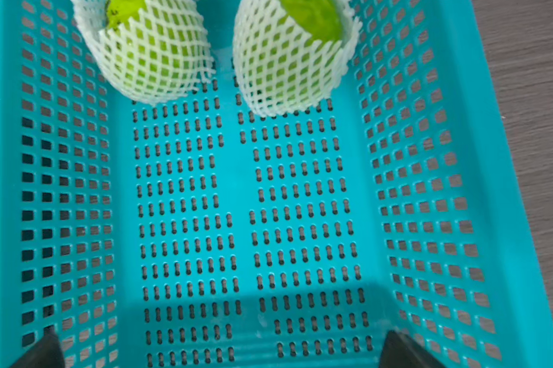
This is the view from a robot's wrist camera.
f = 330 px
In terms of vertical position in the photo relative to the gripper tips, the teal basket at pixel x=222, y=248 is further up.
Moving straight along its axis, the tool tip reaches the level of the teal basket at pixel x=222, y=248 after 14.2 cm.
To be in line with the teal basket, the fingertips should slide 0.8 cm left.
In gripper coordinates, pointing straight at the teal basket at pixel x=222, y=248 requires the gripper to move down.
